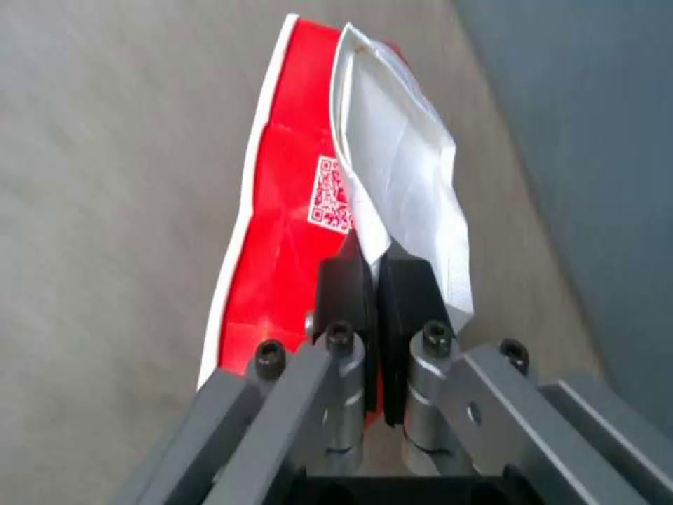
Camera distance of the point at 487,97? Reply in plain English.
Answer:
The point at 487,97 appears at a camera distance of 277 mm.
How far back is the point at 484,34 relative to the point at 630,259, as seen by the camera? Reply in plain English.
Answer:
How much farther the point at 484,34 is than the point at 630,259 from the camera: 89 mm.
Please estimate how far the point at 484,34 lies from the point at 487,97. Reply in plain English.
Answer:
The straight-line distance between the point at 484,34 and the point at 487,97 is 37 mm.
